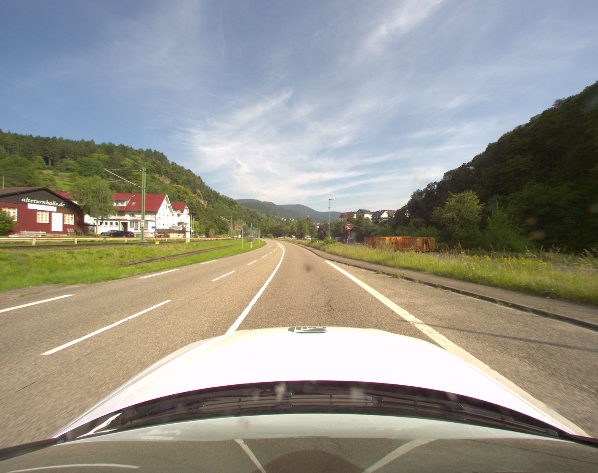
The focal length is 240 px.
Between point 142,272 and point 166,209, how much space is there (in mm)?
62614

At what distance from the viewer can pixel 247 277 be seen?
34.0ft

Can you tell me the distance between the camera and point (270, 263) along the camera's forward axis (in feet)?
55.2

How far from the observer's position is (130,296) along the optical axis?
7.21 metres

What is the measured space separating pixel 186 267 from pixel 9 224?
119 ft

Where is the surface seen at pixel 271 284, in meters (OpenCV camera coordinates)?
(-0.98, 1.71, 8.46)

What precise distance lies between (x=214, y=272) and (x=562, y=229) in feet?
280

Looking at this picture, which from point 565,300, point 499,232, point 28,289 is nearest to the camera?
point 565,300

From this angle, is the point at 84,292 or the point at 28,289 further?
the point at 28,289

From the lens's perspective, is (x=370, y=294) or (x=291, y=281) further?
(x=291, y=281)

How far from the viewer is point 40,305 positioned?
6350 mm

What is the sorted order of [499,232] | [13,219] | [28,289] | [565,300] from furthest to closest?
[13,219] > [499,232] > [28,289] > [565,300]

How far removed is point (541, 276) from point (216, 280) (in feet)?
33.8

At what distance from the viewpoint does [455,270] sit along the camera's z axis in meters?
8.36

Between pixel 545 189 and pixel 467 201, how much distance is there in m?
58.6

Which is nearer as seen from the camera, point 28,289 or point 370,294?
point 370,294

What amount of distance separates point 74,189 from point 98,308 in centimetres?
4939

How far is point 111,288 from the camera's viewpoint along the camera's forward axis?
8.45 m

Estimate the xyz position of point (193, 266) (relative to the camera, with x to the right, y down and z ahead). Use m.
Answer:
(-6.92, 1.96, 15.70)

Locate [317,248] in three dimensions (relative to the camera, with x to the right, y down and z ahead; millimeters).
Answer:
(2816, 1796, 35320)

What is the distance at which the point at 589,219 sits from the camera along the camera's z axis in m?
56.5

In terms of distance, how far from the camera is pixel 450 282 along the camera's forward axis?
7515mm

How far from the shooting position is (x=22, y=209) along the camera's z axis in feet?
118
